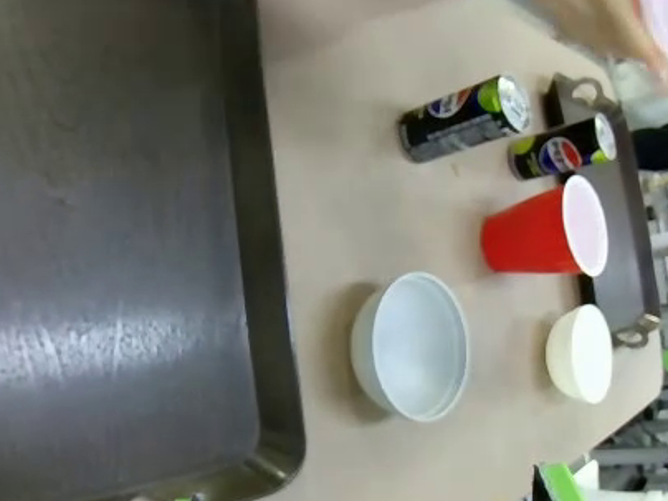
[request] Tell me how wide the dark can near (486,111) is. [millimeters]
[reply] About 46 mm.
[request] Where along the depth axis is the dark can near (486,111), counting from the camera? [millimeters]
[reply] About 462 mm.
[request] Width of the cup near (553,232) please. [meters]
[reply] Around 0.076 m across.
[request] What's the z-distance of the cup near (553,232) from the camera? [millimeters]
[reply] The camera is 531 mm from the cup near (553,232).
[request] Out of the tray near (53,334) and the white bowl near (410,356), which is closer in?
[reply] Closer: the tray
